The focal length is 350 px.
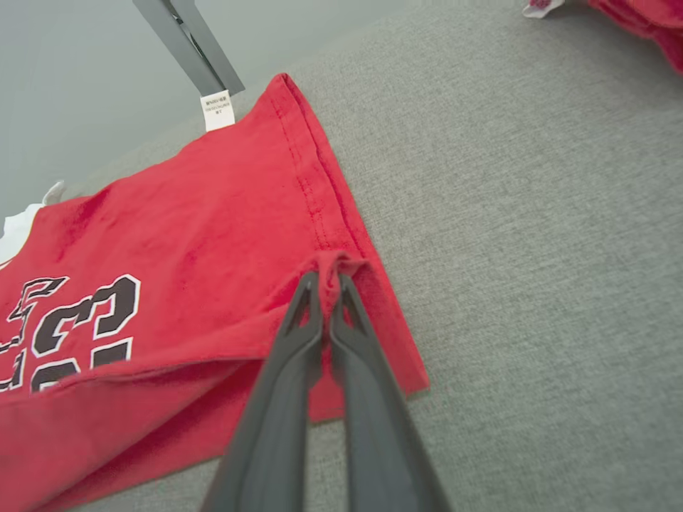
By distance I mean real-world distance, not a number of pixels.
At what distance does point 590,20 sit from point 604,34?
0.018m

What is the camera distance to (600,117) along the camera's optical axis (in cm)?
17.0

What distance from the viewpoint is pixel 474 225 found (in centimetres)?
16.2

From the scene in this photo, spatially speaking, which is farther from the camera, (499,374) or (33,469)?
(33,469)

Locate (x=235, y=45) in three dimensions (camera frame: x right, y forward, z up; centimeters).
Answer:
(-18.0, 58.1, 35.7)

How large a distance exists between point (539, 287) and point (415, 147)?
0.328 feet

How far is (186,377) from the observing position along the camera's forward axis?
14.5 centimetres

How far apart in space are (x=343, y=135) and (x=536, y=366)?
0.547ft

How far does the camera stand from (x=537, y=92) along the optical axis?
0.629 feet

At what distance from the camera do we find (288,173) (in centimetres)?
22.1

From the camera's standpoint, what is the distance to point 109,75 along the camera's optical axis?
568 mm

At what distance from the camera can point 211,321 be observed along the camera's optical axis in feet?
0.585

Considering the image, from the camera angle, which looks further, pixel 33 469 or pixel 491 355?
pixel 33 469

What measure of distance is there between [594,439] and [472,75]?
0.196m

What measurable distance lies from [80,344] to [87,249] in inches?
3.50

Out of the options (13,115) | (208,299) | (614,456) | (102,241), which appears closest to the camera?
(614,456)

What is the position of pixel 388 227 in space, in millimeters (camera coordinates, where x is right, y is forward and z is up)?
(23, 176, 14)

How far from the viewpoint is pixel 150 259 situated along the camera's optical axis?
0.220 metres

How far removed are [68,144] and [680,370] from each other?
863 millimetres

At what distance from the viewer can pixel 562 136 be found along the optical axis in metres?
0.171

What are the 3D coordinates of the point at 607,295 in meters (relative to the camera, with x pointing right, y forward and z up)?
(0.095, 0.131, -0.014)

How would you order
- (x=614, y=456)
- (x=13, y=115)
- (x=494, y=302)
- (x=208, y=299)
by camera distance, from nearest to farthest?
1. (x=614, y=456)
2. (x=494, y=302)
3. (x=208, y=299)
4. (x=13, y=115)

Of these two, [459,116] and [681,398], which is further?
[459,116]
